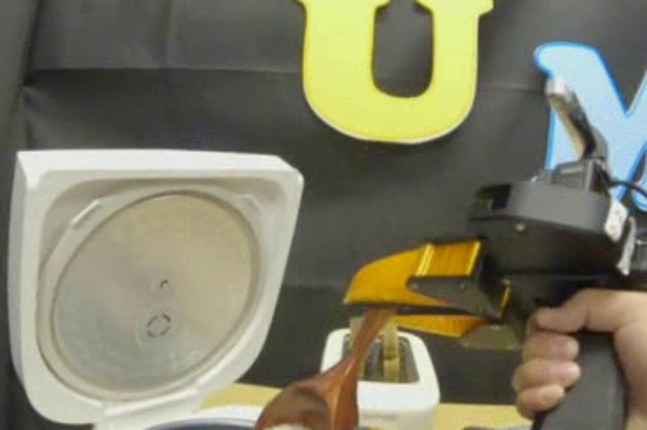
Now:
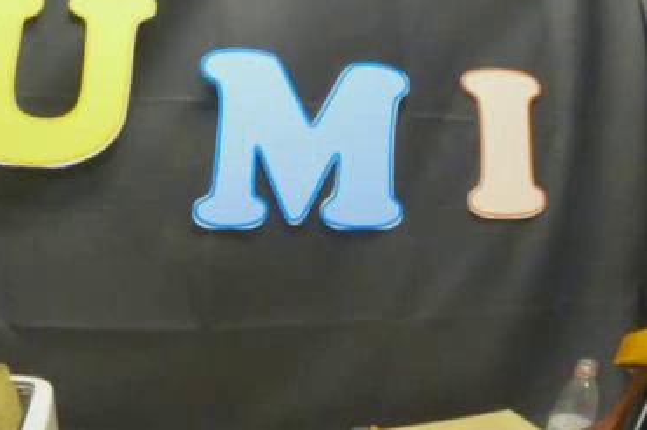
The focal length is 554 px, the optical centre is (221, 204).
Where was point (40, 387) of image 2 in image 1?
[415, 342]
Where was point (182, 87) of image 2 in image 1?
[514, 76]
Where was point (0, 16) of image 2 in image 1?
[353, 3]
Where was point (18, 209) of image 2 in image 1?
[367, 181]
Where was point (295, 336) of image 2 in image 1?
hidden
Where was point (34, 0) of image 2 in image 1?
out of view
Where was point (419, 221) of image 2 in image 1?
out of view
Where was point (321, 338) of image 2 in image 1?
hidden
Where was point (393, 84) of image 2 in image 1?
out of view
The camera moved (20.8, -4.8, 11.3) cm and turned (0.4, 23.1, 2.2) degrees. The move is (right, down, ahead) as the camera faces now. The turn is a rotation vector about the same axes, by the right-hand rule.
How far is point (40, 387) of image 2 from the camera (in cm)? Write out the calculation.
Same point in image 1: (415, 342)
Lens distortion: too large to triangulate
Estimated depth ≈ 65.4 cm
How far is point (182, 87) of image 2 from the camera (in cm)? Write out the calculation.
Same point in image 1: (514, 76)
Lens distortion: too large to triangulate
Estimated depth ≈ 87.0 cm
